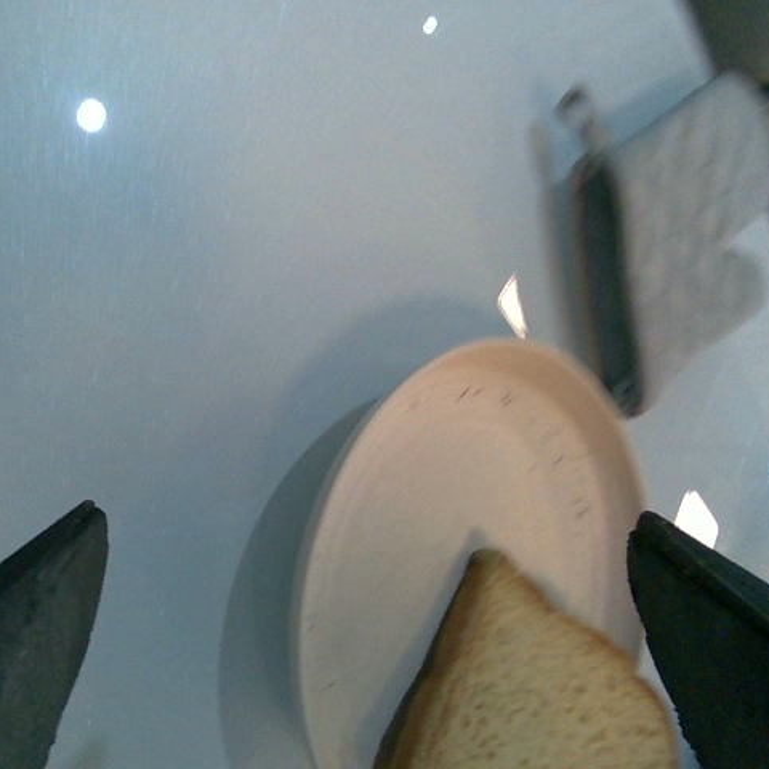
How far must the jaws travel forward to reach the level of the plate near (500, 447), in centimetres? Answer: 16.8 cm
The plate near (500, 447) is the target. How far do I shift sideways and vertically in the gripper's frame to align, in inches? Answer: right 3.3 in, down 4.0 in
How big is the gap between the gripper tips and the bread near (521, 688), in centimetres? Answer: 19.4 cm
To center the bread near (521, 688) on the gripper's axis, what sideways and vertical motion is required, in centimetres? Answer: right 7.7 cm, down 15.8 cm
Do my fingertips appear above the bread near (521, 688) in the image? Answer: yes
